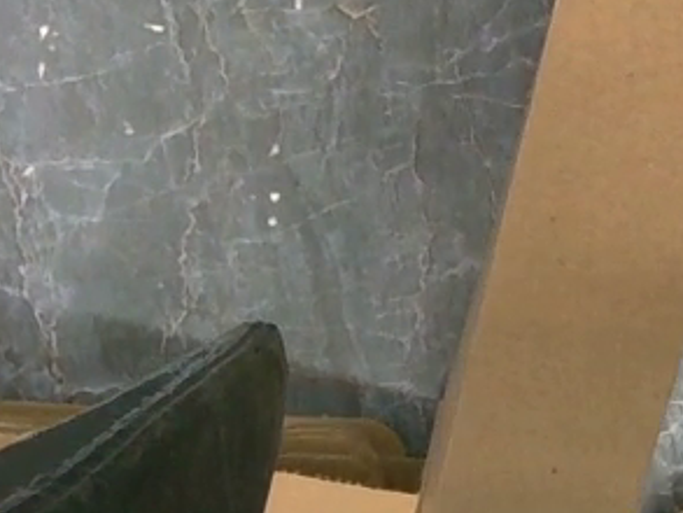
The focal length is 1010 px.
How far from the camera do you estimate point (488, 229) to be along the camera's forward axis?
282 millimetres

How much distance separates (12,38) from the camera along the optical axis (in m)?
0.306

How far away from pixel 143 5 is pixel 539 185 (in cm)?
18.3

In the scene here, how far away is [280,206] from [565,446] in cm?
16.4

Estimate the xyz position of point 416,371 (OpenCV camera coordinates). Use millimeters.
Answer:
(23, 34, 301)

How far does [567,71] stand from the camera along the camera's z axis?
0.132 meters

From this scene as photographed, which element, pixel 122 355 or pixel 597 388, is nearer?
pixel 597 388

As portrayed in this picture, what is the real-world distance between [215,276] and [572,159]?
0.188 meters

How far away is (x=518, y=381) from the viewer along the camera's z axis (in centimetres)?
14.7

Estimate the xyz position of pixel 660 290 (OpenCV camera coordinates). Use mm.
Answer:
(44, 5, 134)

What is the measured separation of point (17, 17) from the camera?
0.995 feet

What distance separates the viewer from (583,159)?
0.134 meters

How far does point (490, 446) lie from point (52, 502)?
0.247ft

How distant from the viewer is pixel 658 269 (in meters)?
0.133

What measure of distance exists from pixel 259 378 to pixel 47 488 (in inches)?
1.96

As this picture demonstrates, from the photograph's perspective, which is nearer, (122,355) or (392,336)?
(392,336)

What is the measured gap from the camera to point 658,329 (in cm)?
13.6

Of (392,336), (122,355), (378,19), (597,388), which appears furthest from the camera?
(122,355)

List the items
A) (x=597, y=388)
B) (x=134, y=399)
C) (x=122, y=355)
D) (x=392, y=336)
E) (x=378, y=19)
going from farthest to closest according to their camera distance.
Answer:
(x=122, y=355), (x=392, y=336), (x=378, y=19), (x=597, y=388), (x=134, y=399)

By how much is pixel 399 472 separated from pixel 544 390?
0.146 metres

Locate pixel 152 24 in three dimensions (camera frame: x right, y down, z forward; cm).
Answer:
(-5.0, -6.4, 29.2)

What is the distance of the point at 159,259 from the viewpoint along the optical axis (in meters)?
0.314
